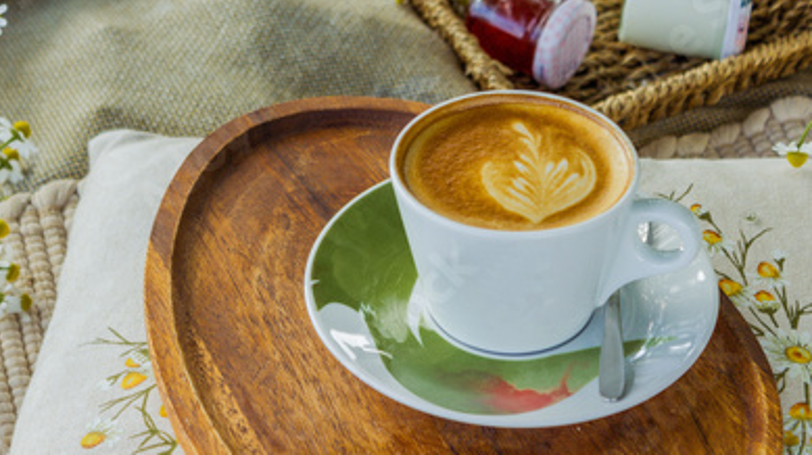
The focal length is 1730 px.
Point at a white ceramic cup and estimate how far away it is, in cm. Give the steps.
Location: (533, 259)
Opposite edges: (418, 270), (700, 238)
Apparent span = sqrt((700 - 418)^2 + (270 - 238)^2) = 284 px
True span: about 9.4 cm
Depth = focal length * true span / apparent span = 1730 * 9.4 / 284 = 57.3 cm
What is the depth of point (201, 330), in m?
0.614
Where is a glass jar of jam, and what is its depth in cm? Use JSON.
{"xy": [531, 28], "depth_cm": 82.2}
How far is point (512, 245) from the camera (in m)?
0.563
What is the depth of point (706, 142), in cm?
80.8
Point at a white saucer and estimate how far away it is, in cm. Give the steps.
Location: (472, 378)
Opposite edges: (305, 299), (689, 366)
Apparent span = sqrt((689 - 305)^2 + (366 - 299)^2) = 390 px
True span: about 13.2 cm
Depth = focal length * true span / apparent span = 1730 * 13.2 / 390 = 58.6 cm
